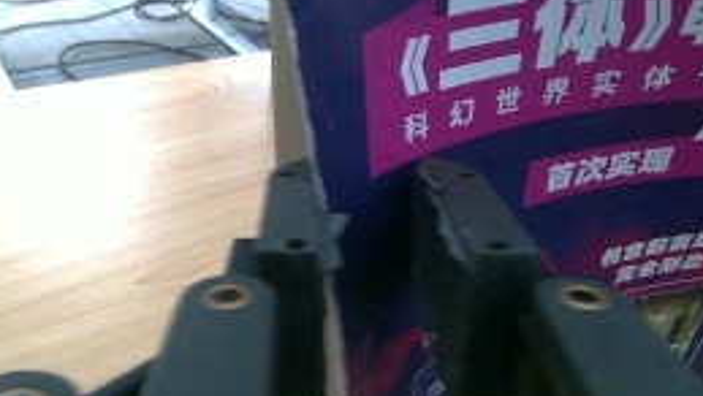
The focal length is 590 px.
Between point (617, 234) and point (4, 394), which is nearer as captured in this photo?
point (4, 394)

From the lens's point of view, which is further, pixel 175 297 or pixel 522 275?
pixel 175 297

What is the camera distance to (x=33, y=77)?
1581mm

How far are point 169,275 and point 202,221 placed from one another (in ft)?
0.15

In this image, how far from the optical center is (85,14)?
1.94m

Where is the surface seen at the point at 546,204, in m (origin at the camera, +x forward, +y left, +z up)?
(0.141, -0.046, -0.002)

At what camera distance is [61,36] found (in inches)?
70.84

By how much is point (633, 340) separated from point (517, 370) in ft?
0.06

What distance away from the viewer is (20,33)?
176.2 centimetres

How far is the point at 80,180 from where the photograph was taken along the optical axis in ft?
1.12

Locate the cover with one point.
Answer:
(639, 96)

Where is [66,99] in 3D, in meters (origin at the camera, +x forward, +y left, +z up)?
(0.409, 0.200, 0.069)

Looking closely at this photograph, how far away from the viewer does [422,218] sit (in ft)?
0.33

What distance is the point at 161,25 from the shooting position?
1.99 m

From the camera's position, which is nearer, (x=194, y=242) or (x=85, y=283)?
(x=85, y=283)

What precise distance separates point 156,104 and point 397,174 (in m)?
0.35

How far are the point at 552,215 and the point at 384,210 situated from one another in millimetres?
54

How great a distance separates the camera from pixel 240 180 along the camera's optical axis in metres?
0.37
